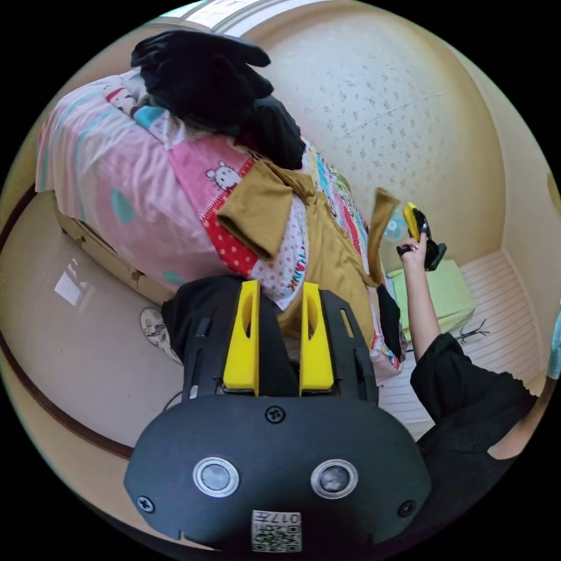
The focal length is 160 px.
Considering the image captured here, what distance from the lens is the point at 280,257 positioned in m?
0.292

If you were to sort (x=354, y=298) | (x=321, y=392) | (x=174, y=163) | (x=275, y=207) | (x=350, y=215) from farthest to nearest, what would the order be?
(x=350, y=215), (x=354, y=298), (x=275, y=207), (x=174, y=163), (x=321, y=392)

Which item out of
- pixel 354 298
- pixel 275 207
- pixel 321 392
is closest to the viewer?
pixel 321 392

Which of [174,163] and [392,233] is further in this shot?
[392,233]

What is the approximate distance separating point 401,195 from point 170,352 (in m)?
2.299

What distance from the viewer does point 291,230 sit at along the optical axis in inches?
13.34

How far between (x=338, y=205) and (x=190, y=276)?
38.23 inches

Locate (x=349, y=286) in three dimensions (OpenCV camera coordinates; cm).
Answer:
(21.3, 0.3, 50.4)

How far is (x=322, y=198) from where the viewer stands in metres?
0.567

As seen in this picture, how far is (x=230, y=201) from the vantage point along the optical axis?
0.715 ft

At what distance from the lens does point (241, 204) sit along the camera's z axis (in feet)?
0.754

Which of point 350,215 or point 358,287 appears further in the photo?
point 350,215

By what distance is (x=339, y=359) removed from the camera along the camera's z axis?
7.1 cm

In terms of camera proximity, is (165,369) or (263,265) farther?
(165,369)

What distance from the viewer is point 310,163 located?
32.19 inches

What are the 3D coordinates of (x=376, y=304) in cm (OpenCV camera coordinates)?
(52.9, 10.4, 84.5)

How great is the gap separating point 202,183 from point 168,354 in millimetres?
635

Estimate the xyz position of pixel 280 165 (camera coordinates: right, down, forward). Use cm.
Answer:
(-0.9, -37.8, 43.8)

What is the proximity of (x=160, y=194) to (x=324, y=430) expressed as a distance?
290mm

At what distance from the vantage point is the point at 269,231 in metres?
0.268

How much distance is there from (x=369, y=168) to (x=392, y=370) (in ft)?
5.809

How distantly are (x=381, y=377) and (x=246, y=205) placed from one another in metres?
1.261

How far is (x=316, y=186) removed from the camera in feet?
2.257
